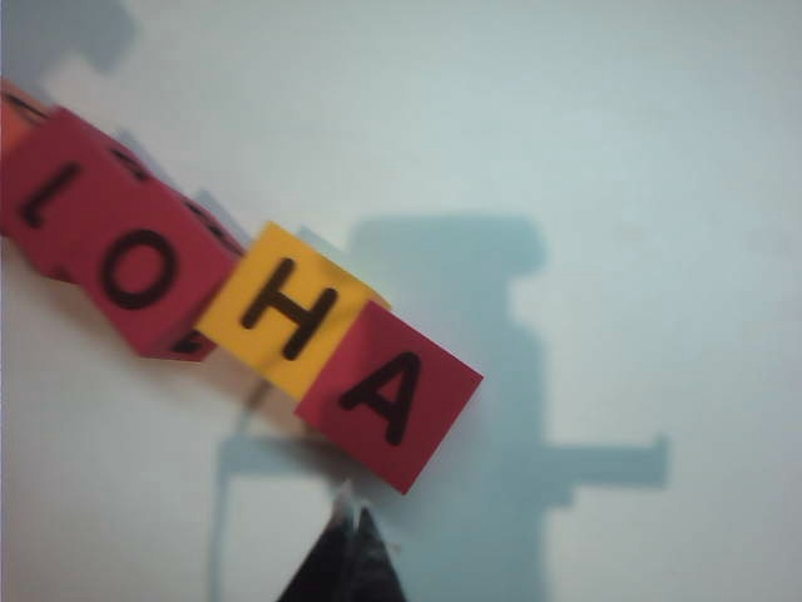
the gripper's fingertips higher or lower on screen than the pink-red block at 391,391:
lower
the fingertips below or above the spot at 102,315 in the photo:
below
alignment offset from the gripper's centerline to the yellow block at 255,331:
51 millimetres to the left, 41 millimetres down
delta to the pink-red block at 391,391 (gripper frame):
1 millimetre to the right, 55 millimetres down, 96 millimetres forward
